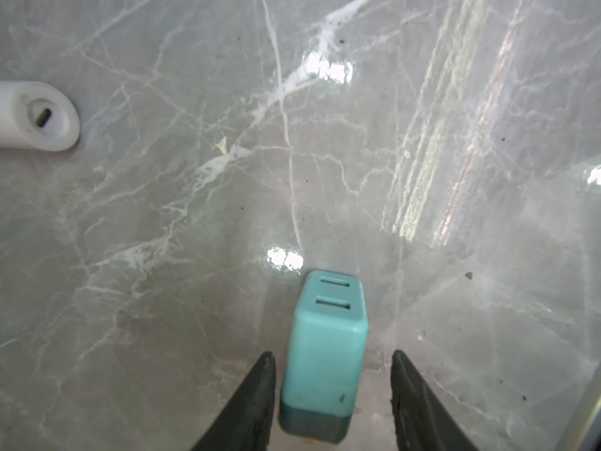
> Suppose the frame were flipped horizontally; would the teal USB adapter near <325, 343> then be rightward of the charging port near <44, 118>?
no
> Turn this photo 90° to the right: does the teal USB adapter near <325, 343> end up above or below the charging port near <44, 118>?
below
